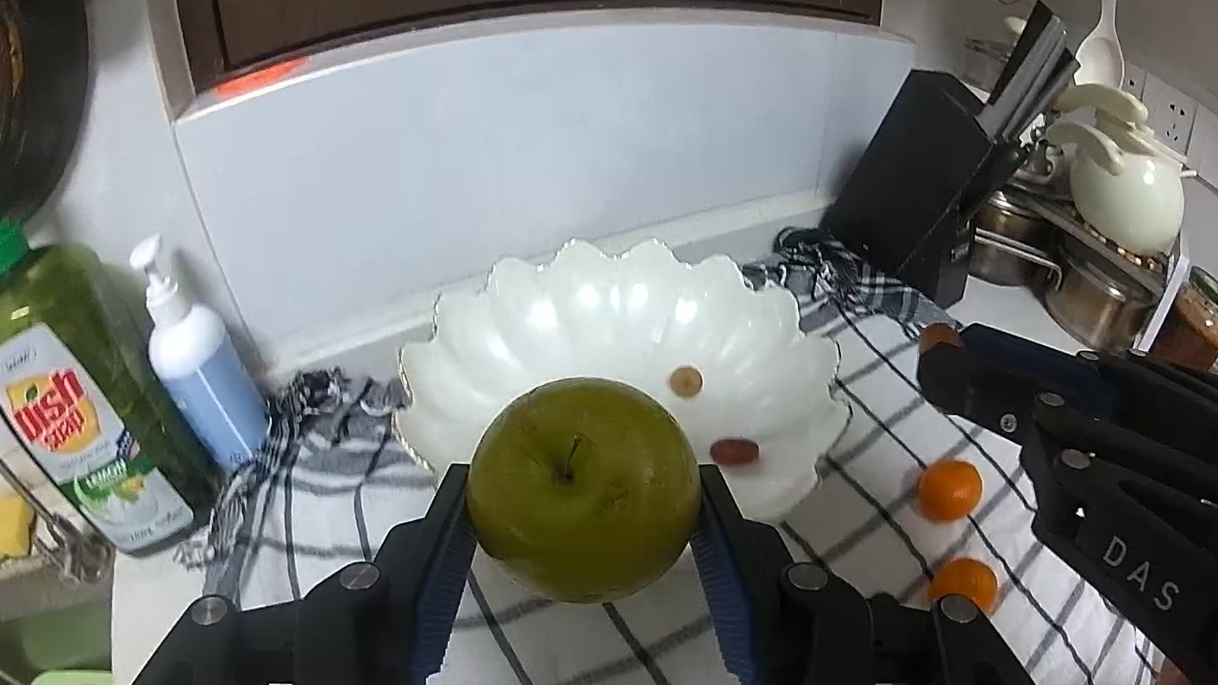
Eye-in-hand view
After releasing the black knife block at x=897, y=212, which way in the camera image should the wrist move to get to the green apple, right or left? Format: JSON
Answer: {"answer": "left"}
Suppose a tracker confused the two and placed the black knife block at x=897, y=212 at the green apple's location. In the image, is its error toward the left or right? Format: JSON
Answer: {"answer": "left"}
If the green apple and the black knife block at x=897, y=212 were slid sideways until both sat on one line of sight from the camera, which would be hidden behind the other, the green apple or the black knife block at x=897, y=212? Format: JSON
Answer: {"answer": "the black knife block"}
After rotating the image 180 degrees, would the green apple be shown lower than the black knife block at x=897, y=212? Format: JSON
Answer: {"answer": "no"}
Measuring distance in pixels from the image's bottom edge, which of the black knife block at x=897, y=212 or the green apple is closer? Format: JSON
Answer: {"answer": "the green apple"}
